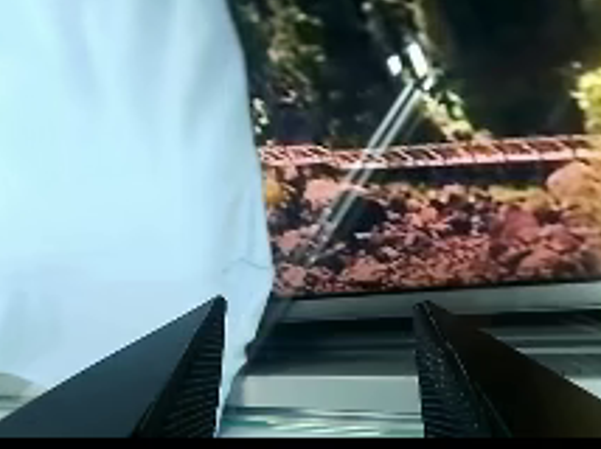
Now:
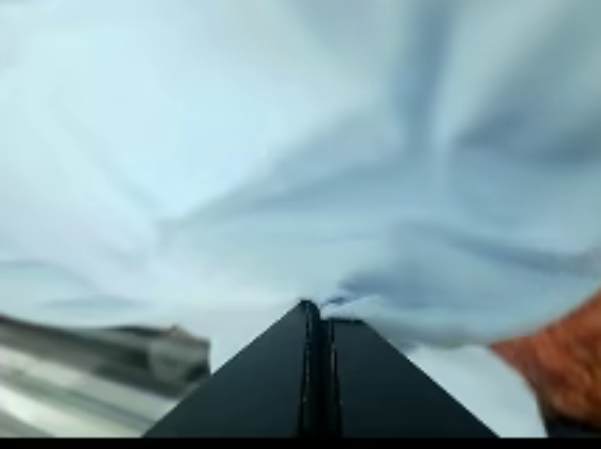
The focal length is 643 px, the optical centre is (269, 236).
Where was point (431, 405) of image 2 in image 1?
on the gripper
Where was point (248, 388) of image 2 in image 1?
on the gripper
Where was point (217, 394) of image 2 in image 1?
on the gripper
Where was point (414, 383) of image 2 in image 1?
on the gripper
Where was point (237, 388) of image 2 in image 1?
on the gripper
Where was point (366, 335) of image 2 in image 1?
on the gripper
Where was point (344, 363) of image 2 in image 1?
on the gripper
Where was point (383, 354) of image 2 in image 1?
on the gripper
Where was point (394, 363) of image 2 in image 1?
on the gripper
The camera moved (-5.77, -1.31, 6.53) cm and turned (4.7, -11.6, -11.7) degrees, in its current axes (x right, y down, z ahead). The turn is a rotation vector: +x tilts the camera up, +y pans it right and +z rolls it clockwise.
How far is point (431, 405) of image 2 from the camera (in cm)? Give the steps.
Same point in image 1: it moves with the camera, so can't triangulate
Estimated depth ≈ 11.2 cm
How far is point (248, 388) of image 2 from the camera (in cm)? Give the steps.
Same point in image 1: it moves with the camera, so can't triangulate
Estimated depth ≈ 11.6 cm
